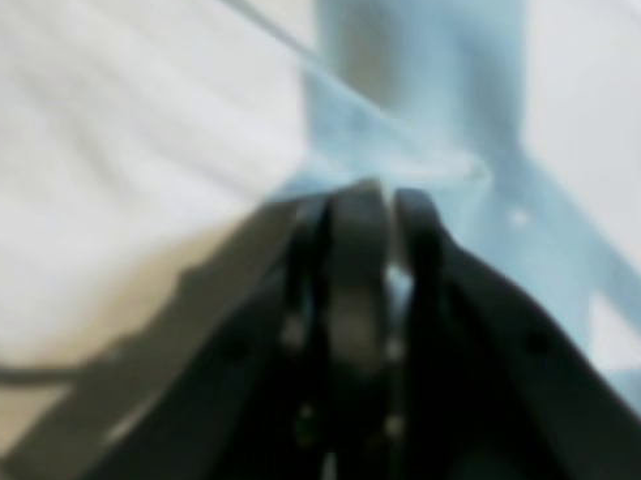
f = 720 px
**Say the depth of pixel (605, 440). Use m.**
Estimated at 0.065 m.

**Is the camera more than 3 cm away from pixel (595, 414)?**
Yes

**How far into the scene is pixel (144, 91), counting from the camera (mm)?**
Roughly 127 mm from the viewpoint.

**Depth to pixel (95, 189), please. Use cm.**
The depth is 12.9 cm.

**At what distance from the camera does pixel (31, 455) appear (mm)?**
I'd estimate 131 mm.

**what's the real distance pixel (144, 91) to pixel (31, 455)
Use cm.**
Straight line: 6.7 cm.

